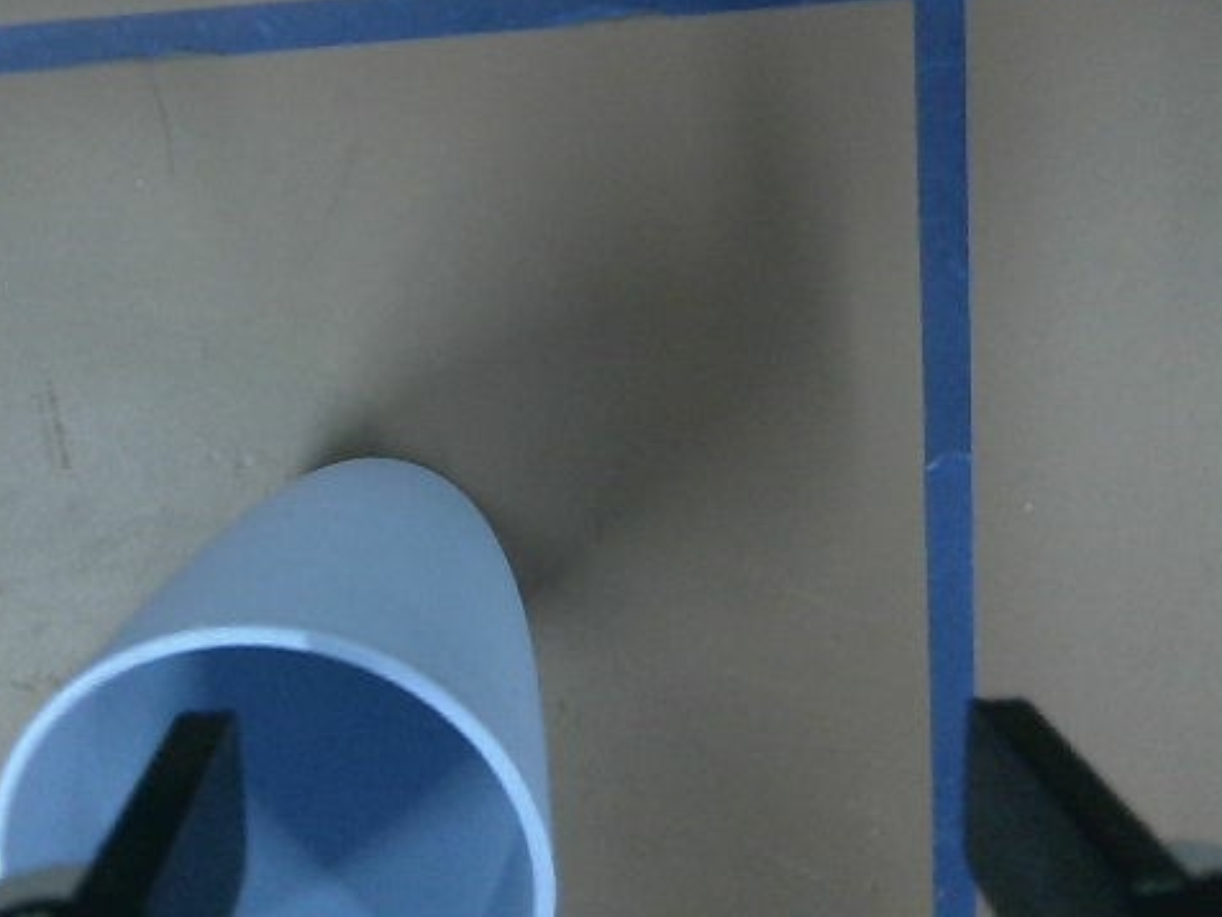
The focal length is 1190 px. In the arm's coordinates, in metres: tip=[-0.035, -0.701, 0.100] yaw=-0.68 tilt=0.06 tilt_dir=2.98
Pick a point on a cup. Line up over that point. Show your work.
Cup: at (285, 713)
Spot straight below the gripper: (586, 506)
Error right in the image ≈ -0.061 m
Error up in the image ≈ -0.034 m
Image right, in the arm's axes = (cos(yaw), sin(yaw)) = (cos(-0.68), sin(-0.68)) = (0.778, -0.629)
Image up, in the arm's axes = (-sin(yaw), cos(yaw)) = (0.629, 0.778)
Move = error right × image right + error up × image up = -0.061 × (0.778, -0.629) + (-0.034) × (0.629, 0.778) = (-0.069, 0.012) m
Target = tip + move = (-0.035, -0.701) + (-0.069, 0.012) = (-0.104, -0.689) m
Distance to move = √((-0.069)² + 0.012²) = 0.070 m
Already lined up (within 0.02 m)? 0.070 ≥ 0.02, so no
